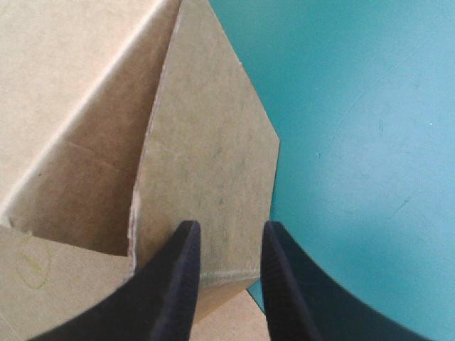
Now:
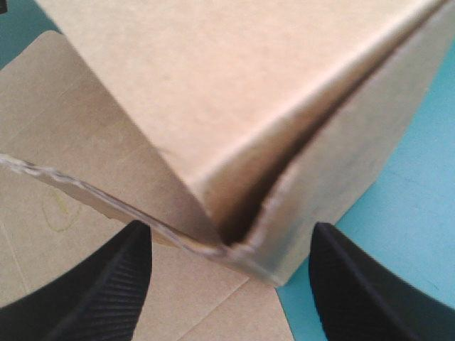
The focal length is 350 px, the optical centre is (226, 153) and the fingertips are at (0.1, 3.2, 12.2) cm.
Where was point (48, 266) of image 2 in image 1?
[39, 322]
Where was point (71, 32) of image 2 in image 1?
out of view
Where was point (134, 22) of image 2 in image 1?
out of view
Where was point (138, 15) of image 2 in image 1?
out of view
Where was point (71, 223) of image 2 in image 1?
[46, 276]
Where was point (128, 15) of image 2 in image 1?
out of view
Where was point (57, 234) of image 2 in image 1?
[38, 291]
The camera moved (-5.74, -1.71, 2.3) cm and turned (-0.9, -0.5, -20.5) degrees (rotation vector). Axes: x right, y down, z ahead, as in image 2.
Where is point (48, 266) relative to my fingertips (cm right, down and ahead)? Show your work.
Same point in image 1: (39, 322)
Lens distortion: small
With the camera's turn undone = (39, 322) rotated by (0.9, 0.5, 20.5) degrees = (-2, 240)
Parallax in x = -2 - 48 = -50 px
Pixels from centre = -2 - 226 = -228 px
Depth = (focal length * move right - pixels from centre * move ahead) / parallax = (350 * (-5.74) - (-228) * 2.3) / (-50) = (-2009 - (-524.4)) / (-50) = -1484.6 / (-50) = 29.7 cm
Right of the camera ≈ -14.9 cm
Down from the camera ≈ 9.5 cm
From the fingertips = (right, down, depth) - fingertips = (-14.9, 9.5, 29.7) - (0.1, 3.2, 12.2) = (-15.0, 6.3, 17.5) cm
Is that point where the fingertips would close? no
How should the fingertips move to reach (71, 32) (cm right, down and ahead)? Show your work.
Same point in image 1: out of view, so can't triangulate
Depth ≈ 10.4 cm
Right of the camera = (x - centre x) * depth / focal length = (71 - 226) * 10.4 / 350 = -4.6 cm
Down from the camera = (y - centre y) * depth / focal length = (32 - 153) * 10.4 / 350 = -3.6 cm
From the fingertips = (right, down, depth) - fingertips = (-4.6, -3.6, 10.4) - (0.1, 3.2, 12.2) = (-4.7, -6.8, -1.8) cm
Is that point where the fingertips would close? no
